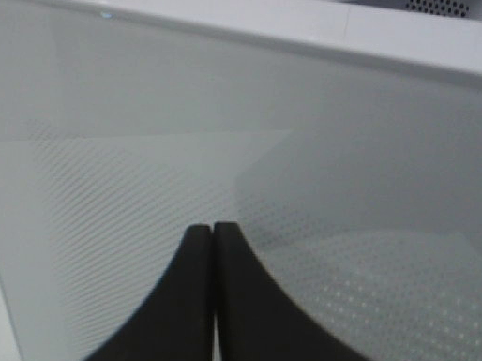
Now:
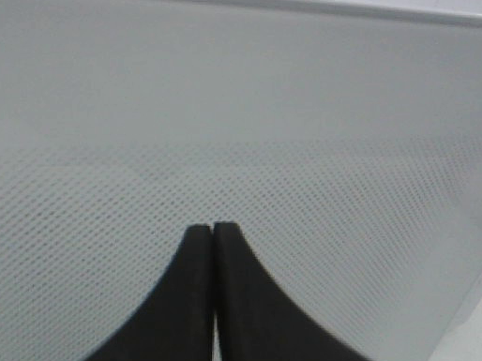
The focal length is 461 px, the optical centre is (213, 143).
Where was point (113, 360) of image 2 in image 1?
on the gripper
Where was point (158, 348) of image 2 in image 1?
on the gripper
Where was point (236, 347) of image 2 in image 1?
on the gripper
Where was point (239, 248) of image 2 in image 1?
on the gripper
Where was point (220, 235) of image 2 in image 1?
on the gripper
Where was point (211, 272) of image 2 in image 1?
on the gripper
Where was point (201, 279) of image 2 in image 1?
on the gripper
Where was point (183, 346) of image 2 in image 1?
on the gripper
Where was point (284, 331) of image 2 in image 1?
on the gripper
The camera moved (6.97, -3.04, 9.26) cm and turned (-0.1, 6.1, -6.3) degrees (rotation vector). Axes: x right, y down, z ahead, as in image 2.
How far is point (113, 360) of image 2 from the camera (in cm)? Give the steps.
In image 1: it moves with the camera, so can't triangulate
Depth ≈ 6.6 cm
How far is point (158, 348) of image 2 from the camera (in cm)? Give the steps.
In image 1: it moves with the camera, so can't triangulate
Depth ≈ 6.8 cm
